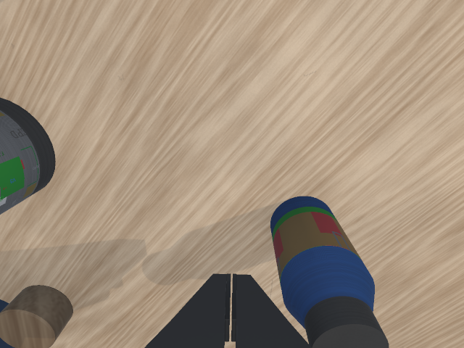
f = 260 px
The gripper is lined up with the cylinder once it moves 15 centimeters left and 8 centimeters down.
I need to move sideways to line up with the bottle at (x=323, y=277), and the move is 4 centimeters right.
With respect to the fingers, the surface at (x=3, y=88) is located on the left.
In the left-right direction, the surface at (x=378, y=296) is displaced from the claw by 12 centimeters right.
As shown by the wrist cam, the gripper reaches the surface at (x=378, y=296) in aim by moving down.
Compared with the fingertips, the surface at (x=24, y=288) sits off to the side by 18 centimeters left.
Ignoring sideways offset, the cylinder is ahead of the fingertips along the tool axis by 4 centimeters.
